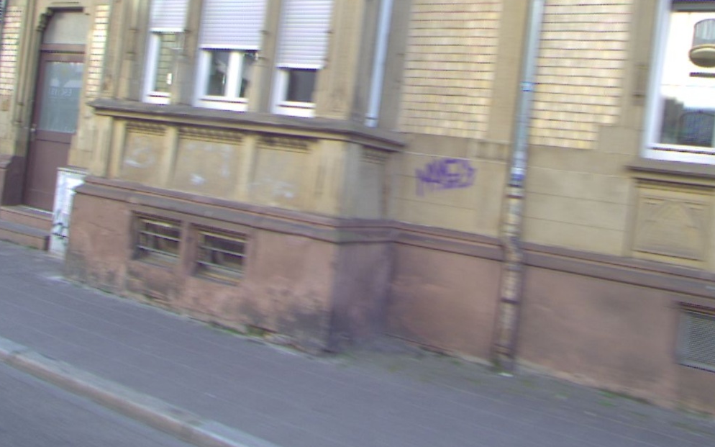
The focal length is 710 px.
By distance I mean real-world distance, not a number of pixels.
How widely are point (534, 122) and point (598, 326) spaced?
1.73m

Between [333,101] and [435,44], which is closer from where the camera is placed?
[333,101]

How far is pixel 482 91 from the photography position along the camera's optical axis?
629 cm

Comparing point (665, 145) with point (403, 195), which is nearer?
point (665, 145)

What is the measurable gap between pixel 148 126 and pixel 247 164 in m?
1.33

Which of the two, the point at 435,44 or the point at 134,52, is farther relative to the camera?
the point at 134,52

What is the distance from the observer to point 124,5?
7.20 meters

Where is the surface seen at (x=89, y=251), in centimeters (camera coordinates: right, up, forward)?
(-273, -27, 724)

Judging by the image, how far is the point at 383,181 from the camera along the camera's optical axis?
6686mm

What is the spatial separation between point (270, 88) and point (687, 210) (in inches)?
144

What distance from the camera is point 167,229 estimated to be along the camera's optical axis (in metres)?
6.97

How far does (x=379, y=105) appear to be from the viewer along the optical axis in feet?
22.0

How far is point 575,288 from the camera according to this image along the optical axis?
5.89 m

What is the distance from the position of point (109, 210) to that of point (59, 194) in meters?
1.80

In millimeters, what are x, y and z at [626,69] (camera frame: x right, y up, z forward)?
(2222, 1220, 5803)

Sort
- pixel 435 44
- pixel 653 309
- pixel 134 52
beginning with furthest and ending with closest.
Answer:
pixel 134 52, pixel 435 44, pixel 653 309

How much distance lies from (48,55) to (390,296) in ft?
21.2

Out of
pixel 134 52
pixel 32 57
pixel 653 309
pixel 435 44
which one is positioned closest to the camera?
pixel 653 309

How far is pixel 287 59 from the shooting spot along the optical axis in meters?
6.47

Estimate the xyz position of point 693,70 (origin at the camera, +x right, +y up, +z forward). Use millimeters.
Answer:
(5033, 2213, 10547)

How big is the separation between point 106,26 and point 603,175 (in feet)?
21.3

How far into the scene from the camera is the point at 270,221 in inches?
241

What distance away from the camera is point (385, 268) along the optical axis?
6567mm
